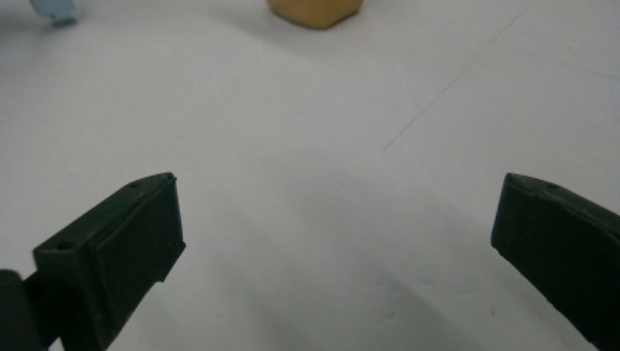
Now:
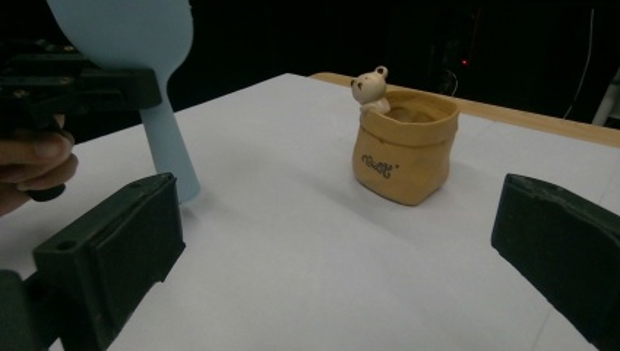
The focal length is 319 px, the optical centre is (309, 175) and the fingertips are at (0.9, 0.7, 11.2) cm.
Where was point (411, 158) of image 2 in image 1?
out of view
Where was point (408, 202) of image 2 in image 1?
[318, 25]
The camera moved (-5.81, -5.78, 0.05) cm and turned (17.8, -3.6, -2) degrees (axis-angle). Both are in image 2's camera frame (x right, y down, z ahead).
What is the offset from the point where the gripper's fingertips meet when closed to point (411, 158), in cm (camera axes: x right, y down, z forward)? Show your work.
In image 1: out of view, so can't triangulate
Estimated depth ≈ 24.5 cm
Right of the camera = (x − centre x) × depth ÷ focal length = (411 − 309) × 24.5 ÷ 319 = 7.8 cm
Down from the camera = (y − centre y) × depth ÷ focal length = (158 − 175) × 24.5 ÷ 319 = -1.3 cm
Offset = (right, down, depth) − fingertips = (7.8, -1.3, 24.5) − (0.9, 0.7, 11.2) = (6.9, -2.0, 13.3) cm
Would closing now pinch that exact spot? no
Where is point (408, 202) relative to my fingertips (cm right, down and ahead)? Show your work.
In image 1: (318, 25)
Lens distortion: small
Without the rotation = (318, 25) rotated by (-17.8, 3.6, 2) degrees = (340, 134)
Shift in x = 340 − 408 = -68 px
Pixels from centre = 340 − 309 = 31 px
Depth = (focal length × move right − pixels from centre × move ahead) ÷ shift = (319 × (-5.81) − 31 × 0.05) ÷ (-68) = (-1853.39 − 1.55) ÷ (-68) = -1854.94 ÷ (-68) = 27.3 cm
Right of the camera = (x − centre x) × depth ÷ focal length = (408 − 309) × 27.3 ÷ 319 = 8.5 cm
Down from the camera = (y − centre y) × depth ÷ focal length = (202 − 175) × 27.3 ÷ 319 = 2.3 cm
Offset = (right, down, depth) − fingertips = (8.5, 2.3, 27.3) − (0.9, 0.7, 11.2) = (7.6, 1.6, 16.1) cm
Would closing now pinch that exact spot? no
